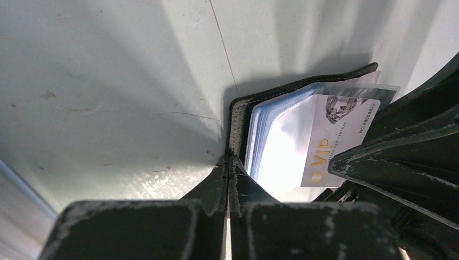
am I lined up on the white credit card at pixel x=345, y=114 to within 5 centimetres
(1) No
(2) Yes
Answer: 1
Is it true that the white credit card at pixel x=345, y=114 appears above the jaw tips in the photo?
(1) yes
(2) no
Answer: 1
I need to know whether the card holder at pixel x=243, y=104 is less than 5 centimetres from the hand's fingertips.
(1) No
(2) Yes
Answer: 2
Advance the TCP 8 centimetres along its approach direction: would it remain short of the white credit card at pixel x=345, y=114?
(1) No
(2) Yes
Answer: 1
